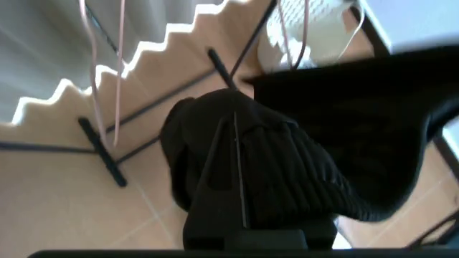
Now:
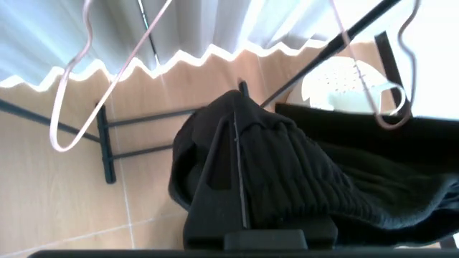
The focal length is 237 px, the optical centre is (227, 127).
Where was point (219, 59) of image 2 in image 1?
[179, 34]
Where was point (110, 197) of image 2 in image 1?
[128, 199]
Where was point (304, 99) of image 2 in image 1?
[273, 46]
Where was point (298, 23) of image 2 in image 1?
out of view
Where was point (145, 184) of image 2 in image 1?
[155, 176]
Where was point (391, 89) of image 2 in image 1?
[351, 9]
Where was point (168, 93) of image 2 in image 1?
[144, 85]
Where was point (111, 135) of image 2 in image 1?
[105, 143]
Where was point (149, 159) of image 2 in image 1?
[150, 152]
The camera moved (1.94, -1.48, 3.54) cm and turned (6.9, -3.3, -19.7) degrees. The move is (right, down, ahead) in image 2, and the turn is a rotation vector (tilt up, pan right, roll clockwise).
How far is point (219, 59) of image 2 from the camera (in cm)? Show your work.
In image 1: (179, 34)
Lens distortion: small
With the camera's turn undone = (179, 34) rotated by (-6.9, 3.3, 19.7) degrees = (222, 58)
Disparity in x = 222 − 219 = 3 px, too small to triangulate
Depth ≈ 134.8 cm
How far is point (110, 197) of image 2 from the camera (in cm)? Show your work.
In image 1: (128, 199)
Lens distortion: small
With the camera's turn undone = (128, 199) rotated by (-6.9, 3.3, 19.7) degrees = (117, 192)
Disparity in x = 117 − 110 = 7 px, too small to triangulate
Depth ≈ 113.0 cm
